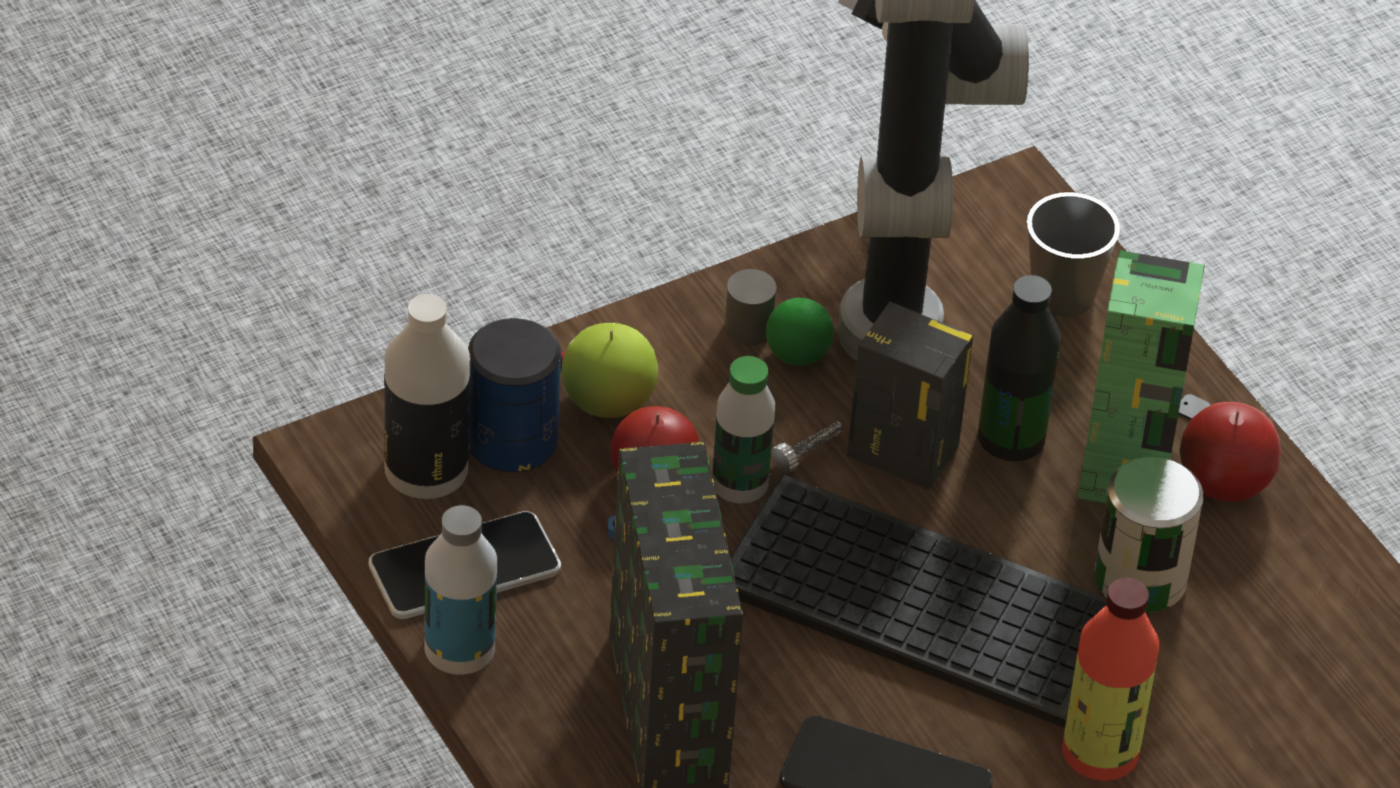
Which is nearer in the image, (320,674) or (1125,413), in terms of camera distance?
(1125,413)

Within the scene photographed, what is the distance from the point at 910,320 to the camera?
12.086 ft

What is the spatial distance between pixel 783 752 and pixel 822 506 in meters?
0.24

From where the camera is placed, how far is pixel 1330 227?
15.853 ft

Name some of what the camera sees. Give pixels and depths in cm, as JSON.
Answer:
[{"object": "can", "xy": [513, 394], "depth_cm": 365.7}]

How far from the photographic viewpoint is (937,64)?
362.2 centimetres

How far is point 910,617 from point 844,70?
1.44 meters

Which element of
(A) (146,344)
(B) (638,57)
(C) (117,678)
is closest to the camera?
(C) (117,678)

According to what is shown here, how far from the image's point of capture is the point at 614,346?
373.1 centimetres

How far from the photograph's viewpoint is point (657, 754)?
3455 mm

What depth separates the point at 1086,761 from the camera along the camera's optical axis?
11.577 feet

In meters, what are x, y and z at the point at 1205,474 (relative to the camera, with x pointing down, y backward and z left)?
(0.064, -3.703, -0.405)

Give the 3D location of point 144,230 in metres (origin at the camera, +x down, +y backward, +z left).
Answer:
(-0.168, -4.746, 0.570)

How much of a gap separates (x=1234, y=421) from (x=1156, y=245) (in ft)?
3.65

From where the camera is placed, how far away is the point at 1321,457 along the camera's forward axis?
4606 millimetres

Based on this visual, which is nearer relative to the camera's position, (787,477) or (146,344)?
(787,477)

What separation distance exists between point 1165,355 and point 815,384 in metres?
0.34

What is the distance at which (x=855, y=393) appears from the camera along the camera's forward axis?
3.70 metres
